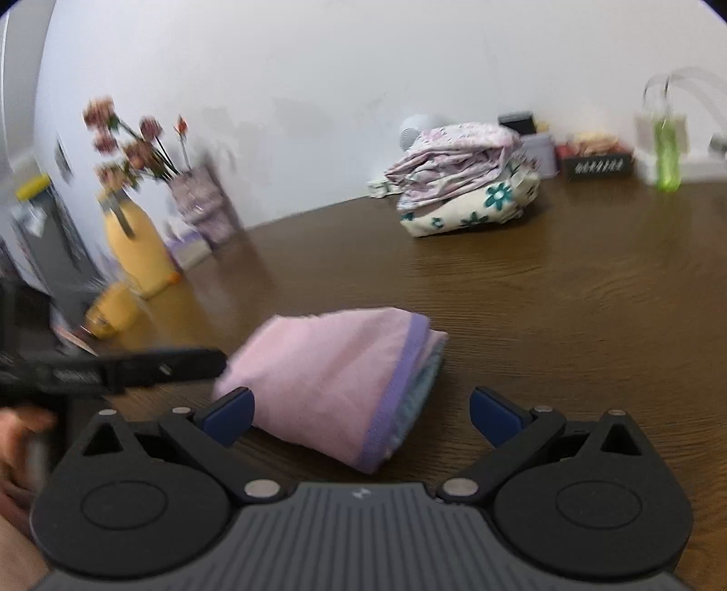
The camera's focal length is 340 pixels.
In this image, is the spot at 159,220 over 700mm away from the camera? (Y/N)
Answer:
Y
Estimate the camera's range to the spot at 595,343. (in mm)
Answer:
171mm
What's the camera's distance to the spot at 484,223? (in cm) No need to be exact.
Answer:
36cm
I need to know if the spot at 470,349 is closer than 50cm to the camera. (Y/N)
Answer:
Y
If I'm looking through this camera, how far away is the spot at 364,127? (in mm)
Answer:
597mm
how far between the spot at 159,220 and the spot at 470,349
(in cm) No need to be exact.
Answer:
138cm
